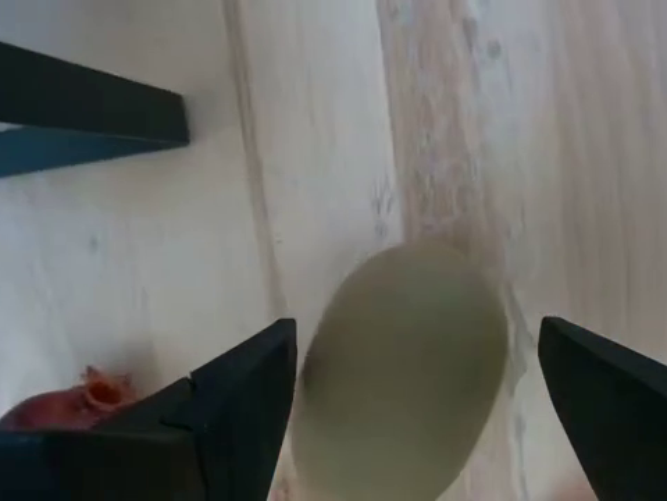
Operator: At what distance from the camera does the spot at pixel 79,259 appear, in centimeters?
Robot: Looks like 17.3 centimeters.
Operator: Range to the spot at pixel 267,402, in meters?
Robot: The spot at pixel 267,402 sits about 0.086 meters away.
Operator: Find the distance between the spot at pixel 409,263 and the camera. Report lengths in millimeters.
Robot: Its depth is about 131 millimeters.
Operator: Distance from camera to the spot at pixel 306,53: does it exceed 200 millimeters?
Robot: No
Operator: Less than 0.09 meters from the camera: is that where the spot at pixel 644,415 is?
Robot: Yes
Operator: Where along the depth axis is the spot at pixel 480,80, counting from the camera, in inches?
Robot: Somewhere near 5.0 inches.
